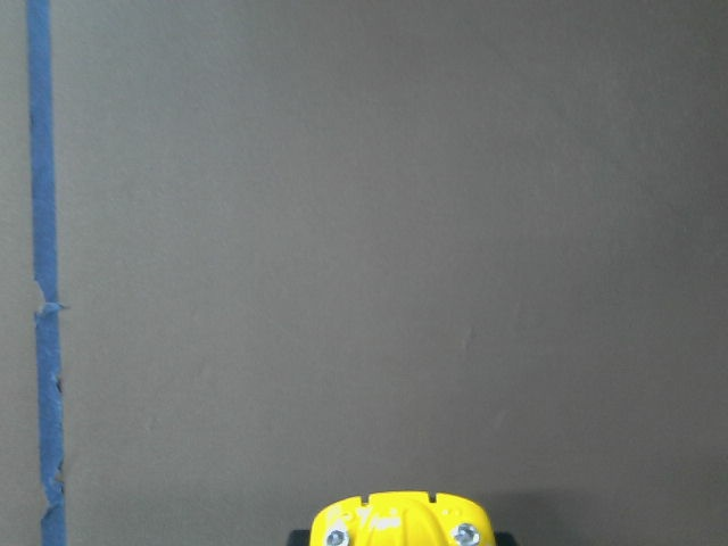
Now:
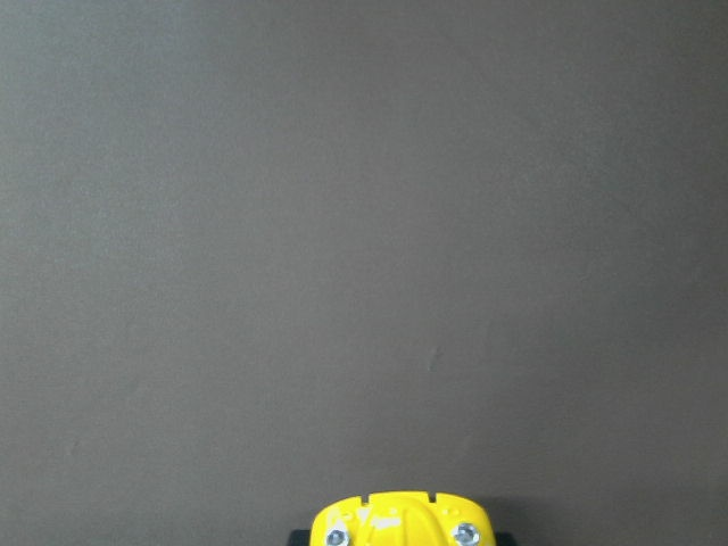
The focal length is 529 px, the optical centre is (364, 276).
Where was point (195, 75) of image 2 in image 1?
[239, 80]
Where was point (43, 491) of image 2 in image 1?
[128, 460]
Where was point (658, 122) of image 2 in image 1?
[681, 105]
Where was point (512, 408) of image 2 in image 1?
[542, 380]
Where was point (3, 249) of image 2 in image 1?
[78, 249]
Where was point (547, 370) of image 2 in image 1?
[575, 344]
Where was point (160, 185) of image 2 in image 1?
[214, 185]
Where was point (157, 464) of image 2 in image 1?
[225, 435]
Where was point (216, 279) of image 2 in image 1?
[268, 269]
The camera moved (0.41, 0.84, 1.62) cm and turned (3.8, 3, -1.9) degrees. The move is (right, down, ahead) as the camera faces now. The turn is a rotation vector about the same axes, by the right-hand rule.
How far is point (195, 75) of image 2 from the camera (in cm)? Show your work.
Same point in image 1: (239, 80)
Lens distortion: small
Without the rotation = (239, 80) rotated by (-3.8, -3, 1.9) degrees = (218, 112)
Disparity in y = 112 - 75 = 37 px
Pixels from centre = 112 - 276 = -164 px
Depth = (focal length * move down - pixels from centre * move ahead) / disparity = (529 * 0.84 - (-164) * 1.62) / 37 = (444.36 - (-265.68)) / 37 = 710.04 / 37 = 19.2 cm
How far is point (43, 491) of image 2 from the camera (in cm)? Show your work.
Same point in image 1: (128, 460)
Lens distortion: small
Without the rotation = (128, 460) rotated by (-3.8, -3, 1.9) degrees = (80, 497)
Disparity in x = 80 - 43 = 37 px
Pixels from centre = 80 - 364 = -284 px
Depth = (focal length * move right - pixels from centre * move ahead) / disparity = (529 * 0.41 - (-284) * 1.62) / 37 = (216.89 - (-460.08)) / 37 = 676.97 / 37 = 18.3 cm
